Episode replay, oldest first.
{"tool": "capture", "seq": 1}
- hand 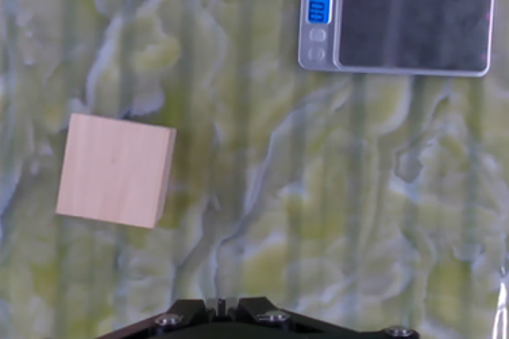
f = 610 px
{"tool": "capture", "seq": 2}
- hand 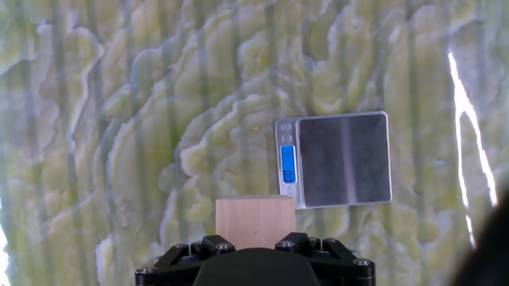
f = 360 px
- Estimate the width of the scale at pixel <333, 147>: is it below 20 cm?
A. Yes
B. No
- A.
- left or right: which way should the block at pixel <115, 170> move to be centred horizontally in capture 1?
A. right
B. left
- A.
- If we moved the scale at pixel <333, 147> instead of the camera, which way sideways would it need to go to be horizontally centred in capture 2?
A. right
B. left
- B.
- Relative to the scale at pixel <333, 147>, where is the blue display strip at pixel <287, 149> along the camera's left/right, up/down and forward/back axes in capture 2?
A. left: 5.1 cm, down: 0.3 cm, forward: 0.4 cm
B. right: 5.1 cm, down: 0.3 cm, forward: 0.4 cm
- A.
